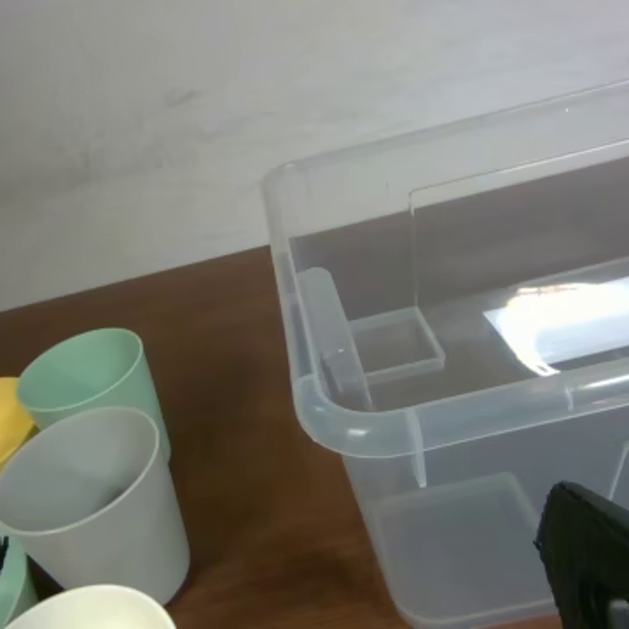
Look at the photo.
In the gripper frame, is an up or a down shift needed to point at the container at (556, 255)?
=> Down
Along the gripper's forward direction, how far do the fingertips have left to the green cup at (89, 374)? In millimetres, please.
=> 237mm
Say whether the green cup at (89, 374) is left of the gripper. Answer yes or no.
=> Yes
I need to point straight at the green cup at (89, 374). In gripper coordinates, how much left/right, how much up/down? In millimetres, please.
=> Left: 119mm and down: 121mm
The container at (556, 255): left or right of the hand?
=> Right
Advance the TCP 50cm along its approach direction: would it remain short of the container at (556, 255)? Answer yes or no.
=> No
